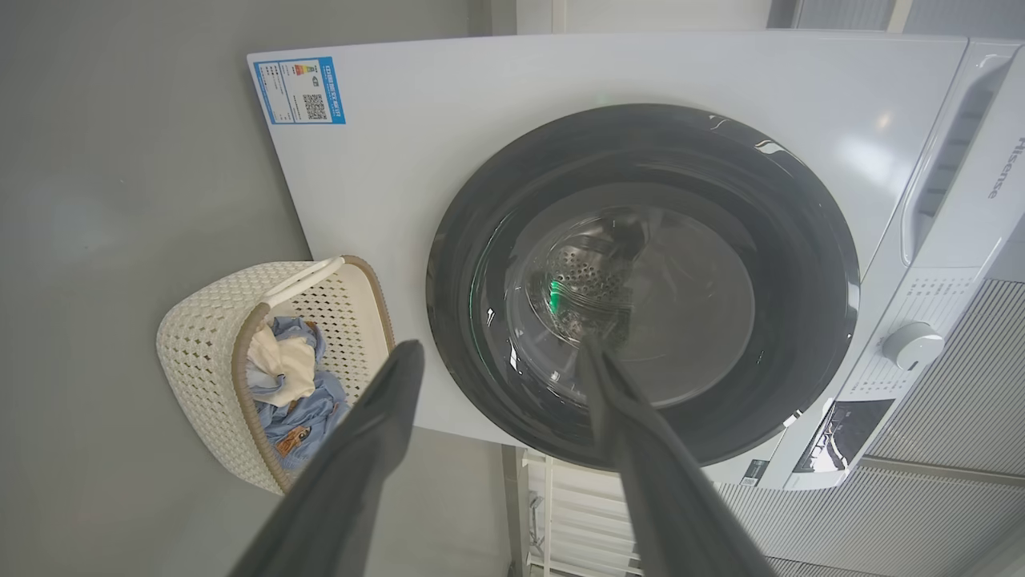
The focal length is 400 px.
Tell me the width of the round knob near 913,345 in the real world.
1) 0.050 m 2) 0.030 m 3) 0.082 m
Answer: 1)
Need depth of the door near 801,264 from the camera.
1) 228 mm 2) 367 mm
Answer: 2)
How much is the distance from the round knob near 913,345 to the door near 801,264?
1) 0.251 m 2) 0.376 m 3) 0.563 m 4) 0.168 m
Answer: 4)
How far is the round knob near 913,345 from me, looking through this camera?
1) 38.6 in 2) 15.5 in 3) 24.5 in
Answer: 2)
